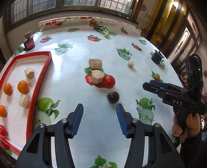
how much behind the pale cylindrical wood block at column 97, row 77 is the black pot at column 157, row 57
Use mm. Format: JSON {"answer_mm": 152}
Figure out the depth difference between pixel column 130, row 47 and the closer pixel column 119, row 72
Use mm. Format: JSON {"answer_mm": 136}
Depth-wise, which is further back, pixel column 146, row 33 or pixel column 134, row 38? Format: JSON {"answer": "pixel column 146, row 33"}
Compare the depth of pixel column 153, row 77 and pixel column 163, row 117. Which is farther? Format: JSON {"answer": "pixel column 153, row 77"}
Estimate the camera's range to pixel column 68, row 97. Use mm. Format: JSON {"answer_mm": 174}
